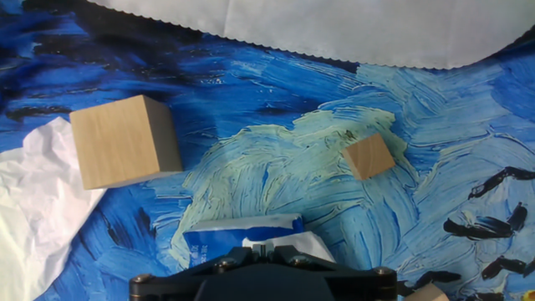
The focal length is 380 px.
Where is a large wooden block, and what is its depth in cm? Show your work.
Pixel: (124, 140)
Edge pixels: (77, 152), (174, 130)
Span in pixels = sqrt((174 - 77)^2 + (152 - 130)^2) = 99 px
Physical span: about 7.9 cm
Distance = focal length * physical span / span in pixels = 380 * 7.9 / 99 = 30.3 cm
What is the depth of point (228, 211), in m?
0.333
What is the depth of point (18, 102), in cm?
34.4
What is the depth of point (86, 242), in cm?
33.6
